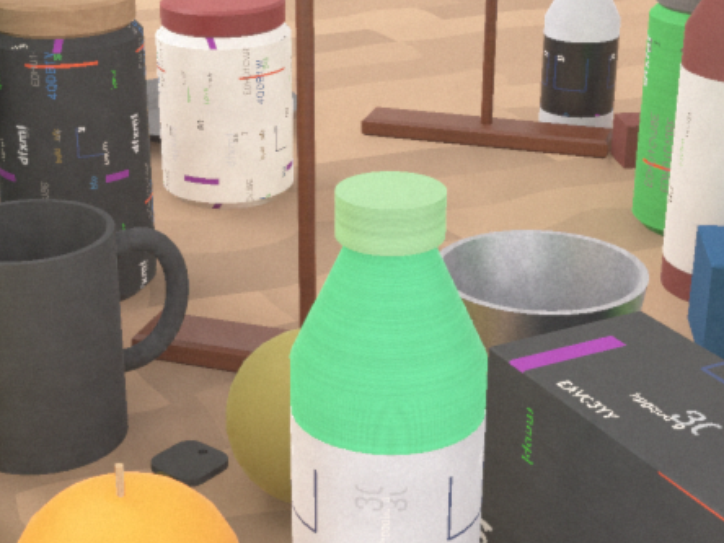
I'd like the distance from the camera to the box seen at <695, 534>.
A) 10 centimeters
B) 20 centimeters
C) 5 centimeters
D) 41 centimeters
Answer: D)
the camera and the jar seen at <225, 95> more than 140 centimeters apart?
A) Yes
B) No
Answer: B)
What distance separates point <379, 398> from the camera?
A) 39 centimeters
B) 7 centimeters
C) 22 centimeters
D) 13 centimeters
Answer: A)
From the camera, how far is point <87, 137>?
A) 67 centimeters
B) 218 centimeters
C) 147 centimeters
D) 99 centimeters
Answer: A)
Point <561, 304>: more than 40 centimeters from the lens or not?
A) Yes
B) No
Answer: A)
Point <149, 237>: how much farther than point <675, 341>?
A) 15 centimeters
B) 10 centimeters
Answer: B)
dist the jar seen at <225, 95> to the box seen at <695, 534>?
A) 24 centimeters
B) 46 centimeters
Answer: B)
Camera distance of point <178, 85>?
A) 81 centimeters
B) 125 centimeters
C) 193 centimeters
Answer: A)
